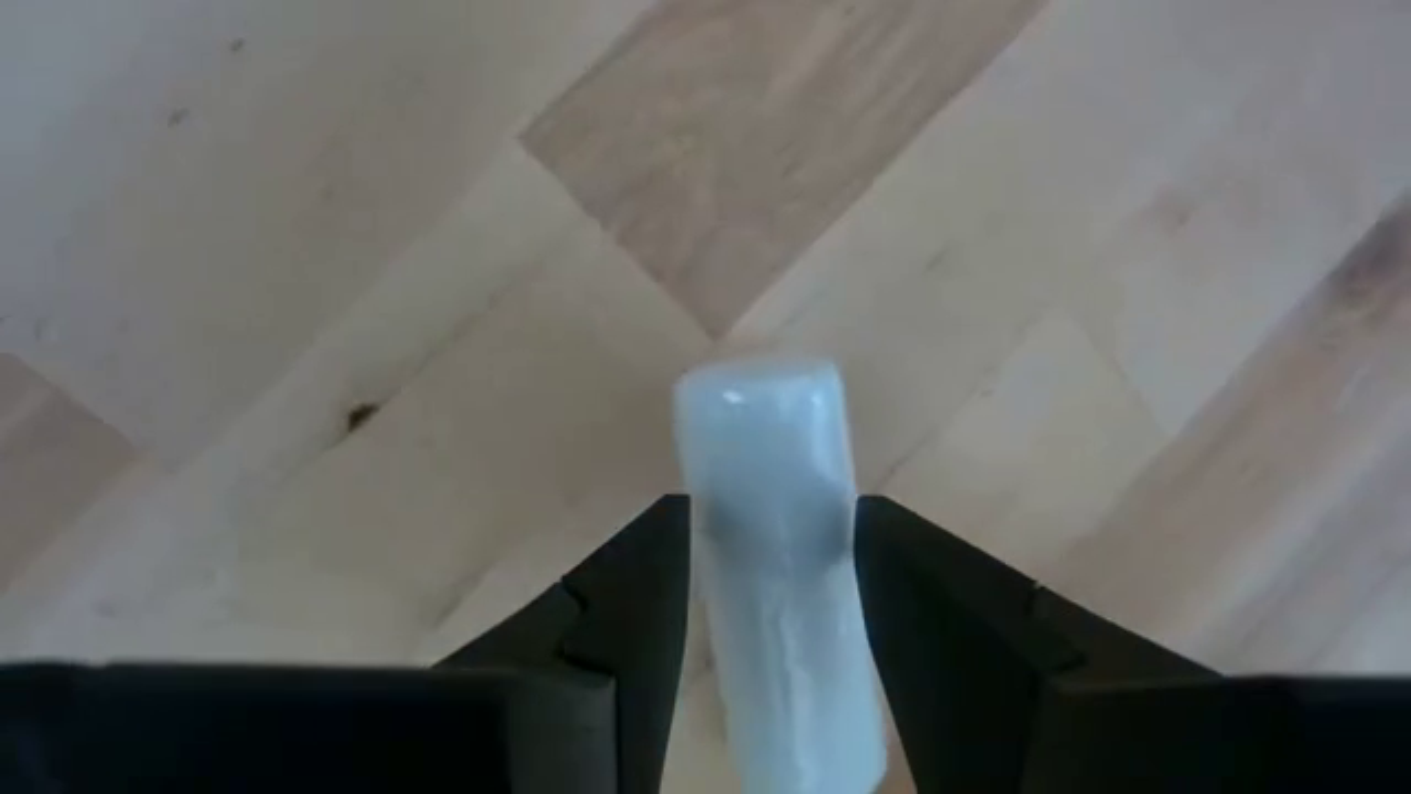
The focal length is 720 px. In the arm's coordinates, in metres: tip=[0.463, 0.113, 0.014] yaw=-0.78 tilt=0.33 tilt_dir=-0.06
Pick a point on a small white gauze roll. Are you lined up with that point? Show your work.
Small white gauze roll: at (759, 442)
Spot straight below the gripper: (763, 513)
Error right in the picture ≈ -0.001 m
Error up in the picture ≈ 0.011 m
Picture right, in the arm's axes = (cos(yaw), sin(yaw)) = (cos(-0.78), sin(-0.78)) = (0.711, -0.703)
Picture up, in the arm's axes = (-sin(yaw), cos(yaw)) = (0.703, 0.711)
Move = error right × picture right + error up × picture up = -0.001 × (0.711, -0.703) + 0.011 × (0.703, 0.711) = (0.007, 0.009) m
New position = tip + move = (0.463, 0.113) + (0.007, 0.009) = (0.470, 0.122) m
Length of the move = √(0.007² + 0.009²) = 0.011 m
Lined up (within 0.02 m)? 0.011 < 0.02, so yes
